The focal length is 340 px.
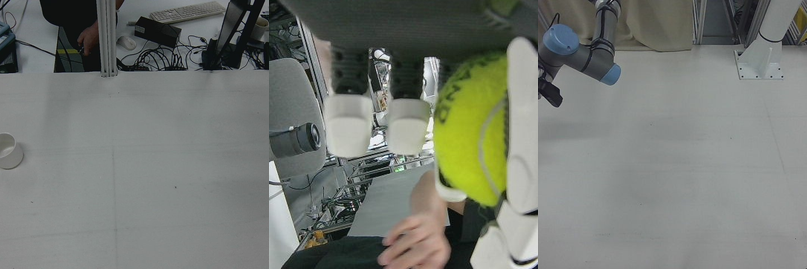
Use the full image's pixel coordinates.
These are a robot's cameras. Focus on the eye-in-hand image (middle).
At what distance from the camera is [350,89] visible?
14.2 cm

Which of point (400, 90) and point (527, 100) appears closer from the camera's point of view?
point (527, 100)

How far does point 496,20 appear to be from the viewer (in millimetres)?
83

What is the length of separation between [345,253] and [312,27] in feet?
3.08

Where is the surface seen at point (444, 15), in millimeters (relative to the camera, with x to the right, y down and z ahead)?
(10, -30, 87)

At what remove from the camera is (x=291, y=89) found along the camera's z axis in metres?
1.51

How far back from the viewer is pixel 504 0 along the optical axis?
0.250ft

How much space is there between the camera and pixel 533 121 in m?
0.08

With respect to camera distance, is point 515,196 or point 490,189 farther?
point 490,189

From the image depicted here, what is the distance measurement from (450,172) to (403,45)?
4.7 cm

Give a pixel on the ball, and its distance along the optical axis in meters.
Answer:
[501,136], 0.106 meters

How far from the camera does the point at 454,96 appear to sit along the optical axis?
11.3 cm

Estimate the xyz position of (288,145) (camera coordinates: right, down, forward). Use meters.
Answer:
(-0.306, 0.029, 0.925)

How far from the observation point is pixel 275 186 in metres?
1.12

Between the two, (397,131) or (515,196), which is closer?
(515,196)

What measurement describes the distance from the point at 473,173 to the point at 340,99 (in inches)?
2.44

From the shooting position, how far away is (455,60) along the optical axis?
12.5 cm

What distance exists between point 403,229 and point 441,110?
1.643 feet
